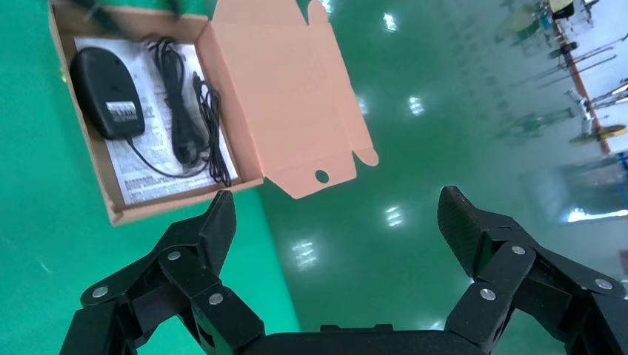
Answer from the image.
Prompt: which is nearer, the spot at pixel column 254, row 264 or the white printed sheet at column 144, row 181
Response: The white printed sheet at column 144, row 181.

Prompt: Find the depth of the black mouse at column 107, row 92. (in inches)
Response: Approx. 14.5 in.

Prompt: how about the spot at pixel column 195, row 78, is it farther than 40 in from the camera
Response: Nope.

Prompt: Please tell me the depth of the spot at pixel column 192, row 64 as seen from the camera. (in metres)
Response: Approx. 0.462 m.

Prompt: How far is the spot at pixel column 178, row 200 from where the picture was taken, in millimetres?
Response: Approx. 389 mm.

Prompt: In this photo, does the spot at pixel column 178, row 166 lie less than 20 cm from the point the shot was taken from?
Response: Nope.

